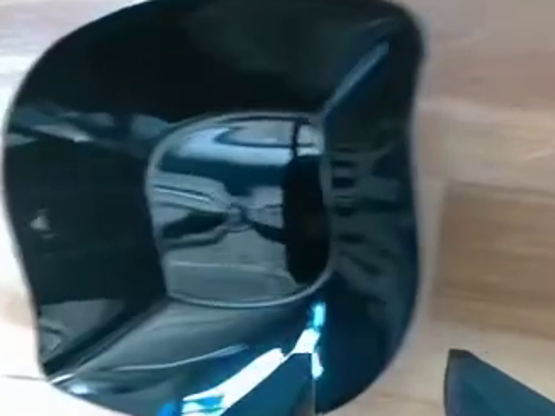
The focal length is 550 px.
Operator: Operator check: the rounded wavy-edged plate at (204, 194) left or right of TCP?
Robot: left
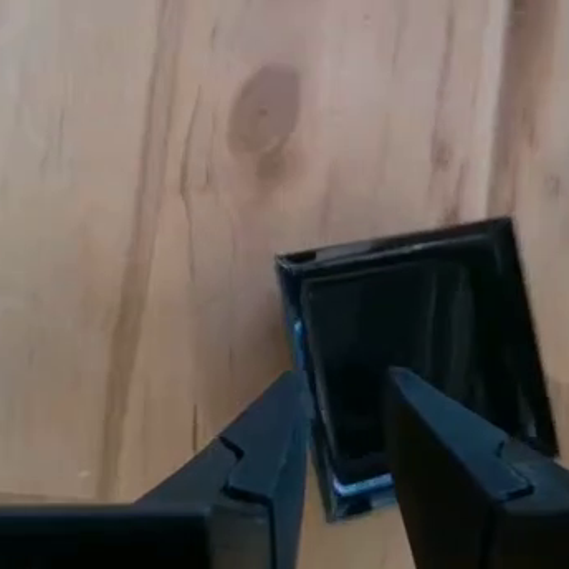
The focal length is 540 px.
Operator: Operator check: the square plate at (422, 349) left or right of TCP?
Robot: right
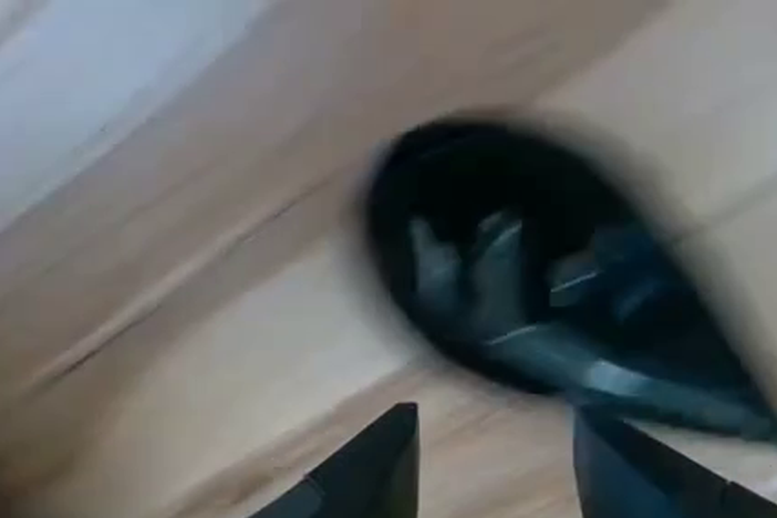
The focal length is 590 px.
Operator: Operator check: the glossy black teardrop plate at (568, 294) left or right of TCP?
Robot: right
